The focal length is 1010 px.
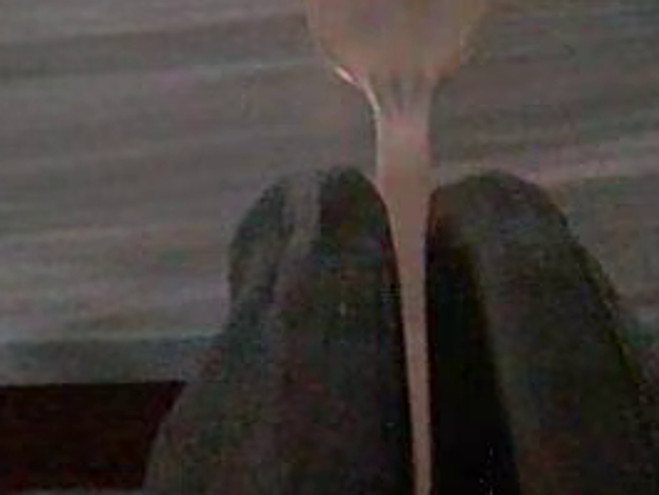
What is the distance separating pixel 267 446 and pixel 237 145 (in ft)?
0.945

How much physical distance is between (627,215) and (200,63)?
189 mm

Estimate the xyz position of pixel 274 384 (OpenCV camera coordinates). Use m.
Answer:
(-0.004, 0.009, 0.066)

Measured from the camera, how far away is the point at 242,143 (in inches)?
13.66

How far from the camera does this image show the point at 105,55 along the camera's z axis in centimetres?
41.9

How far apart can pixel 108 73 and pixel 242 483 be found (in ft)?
1.191

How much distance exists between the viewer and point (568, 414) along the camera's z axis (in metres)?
0.064

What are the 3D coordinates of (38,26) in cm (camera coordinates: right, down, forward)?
(-13.3, -10.1, 45.3)

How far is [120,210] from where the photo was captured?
0.312 meters

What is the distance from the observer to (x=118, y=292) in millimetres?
278

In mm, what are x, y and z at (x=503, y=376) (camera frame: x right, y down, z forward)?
(11, 8, 67)

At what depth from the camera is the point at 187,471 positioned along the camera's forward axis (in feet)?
0.210

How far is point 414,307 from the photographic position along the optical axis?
90 millimetres

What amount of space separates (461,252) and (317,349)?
0.017m

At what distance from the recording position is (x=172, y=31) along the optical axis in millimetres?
440

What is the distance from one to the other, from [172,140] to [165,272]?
0.261 ft

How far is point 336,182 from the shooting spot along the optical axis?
9.6cm
